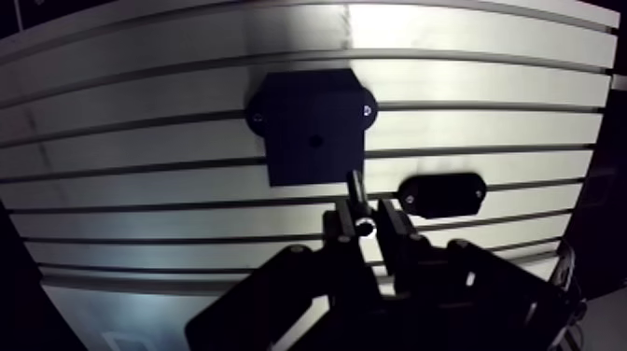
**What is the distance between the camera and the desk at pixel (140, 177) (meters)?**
About 0.358 m from the camera.

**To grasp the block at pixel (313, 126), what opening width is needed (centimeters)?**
Looks like 10.8 cm.

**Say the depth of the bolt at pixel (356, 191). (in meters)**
Roughly 0.188 m.

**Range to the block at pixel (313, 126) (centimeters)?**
Looks like 25.6 cm.

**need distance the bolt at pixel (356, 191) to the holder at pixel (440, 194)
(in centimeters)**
Around 20.0 cm.

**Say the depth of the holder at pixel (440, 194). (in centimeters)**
35.1 cm.

